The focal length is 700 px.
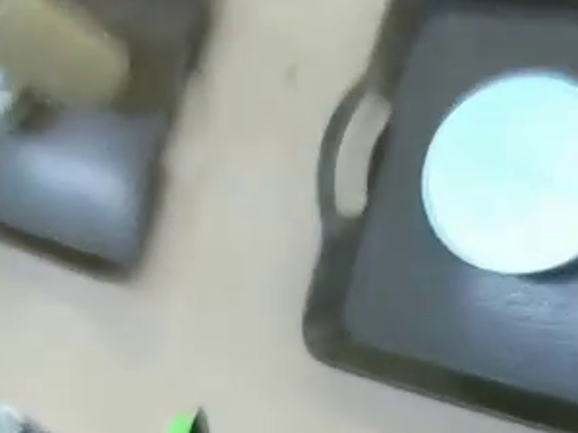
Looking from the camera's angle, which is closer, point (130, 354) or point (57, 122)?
point (130, 354)

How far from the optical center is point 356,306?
1.556 ft

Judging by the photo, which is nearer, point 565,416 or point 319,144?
point 565,416

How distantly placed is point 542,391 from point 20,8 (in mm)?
473

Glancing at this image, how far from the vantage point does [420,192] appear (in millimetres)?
465

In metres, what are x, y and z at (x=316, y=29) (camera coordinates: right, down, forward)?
(0.019, -0.147, 0.541)

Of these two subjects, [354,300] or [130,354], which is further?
[130,354]

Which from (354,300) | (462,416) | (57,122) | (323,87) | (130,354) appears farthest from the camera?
(57,122)

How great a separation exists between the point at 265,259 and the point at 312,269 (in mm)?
42

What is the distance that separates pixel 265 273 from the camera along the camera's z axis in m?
0.523

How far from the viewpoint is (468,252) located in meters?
0.383

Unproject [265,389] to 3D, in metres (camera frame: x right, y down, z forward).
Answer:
(-0.019, 0.127, 0.506)

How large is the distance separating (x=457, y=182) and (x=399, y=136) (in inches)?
3.76

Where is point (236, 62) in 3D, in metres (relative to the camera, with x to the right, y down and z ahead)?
(-0.045, -0.128, 0.576)

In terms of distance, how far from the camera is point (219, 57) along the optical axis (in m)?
0.588

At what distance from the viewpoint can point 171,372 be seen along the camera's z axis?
556mm

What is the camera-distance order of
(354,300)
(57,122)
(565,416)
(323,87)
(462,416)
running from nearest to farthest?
1. (565,416)
2. (462,416)
3. (354,300)
4. (323,87)
5. (57,122)

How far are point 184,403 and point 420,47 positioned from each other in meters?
0.327

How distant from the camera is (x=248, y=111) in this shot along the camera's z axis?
560 mm

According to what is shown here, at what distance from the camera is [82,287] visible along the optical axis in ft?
2.045

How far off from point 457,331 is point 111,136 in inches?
14.47

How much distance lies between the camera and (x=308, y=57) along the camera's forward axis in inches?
21.23

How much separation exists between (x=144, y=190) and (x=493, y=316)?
32.2 centimetres
